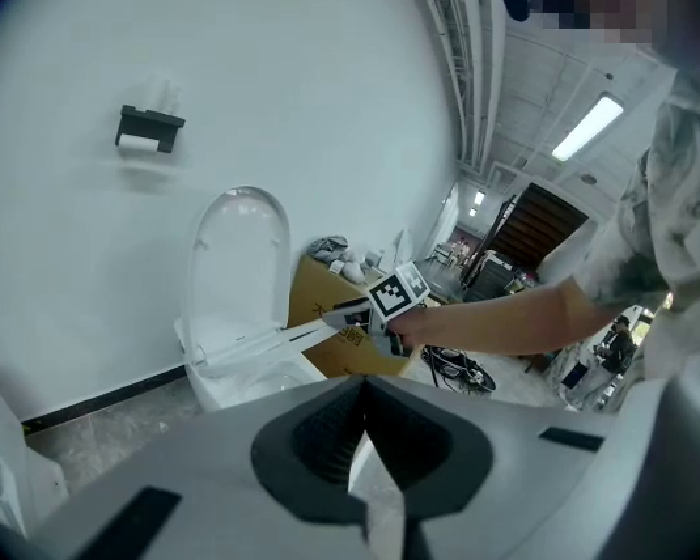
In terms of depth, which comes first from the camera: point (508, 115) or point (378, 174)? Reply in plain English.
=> Looks like point (378, 174).
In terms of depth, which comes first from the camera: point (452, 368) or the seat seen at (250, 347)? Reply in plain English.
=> Looks like the seat seen at (250, 347).
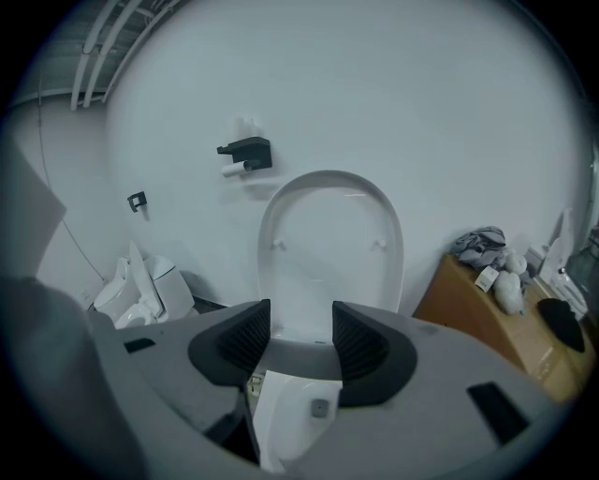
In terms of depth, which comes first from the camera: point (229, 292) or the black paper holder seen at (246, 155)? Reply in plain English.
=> Looks like the black paper holder seen at (246, 155).
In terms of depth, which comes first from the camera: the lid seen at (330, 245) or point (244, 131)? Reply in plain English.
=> Looks like the lid seen at (330, 245).
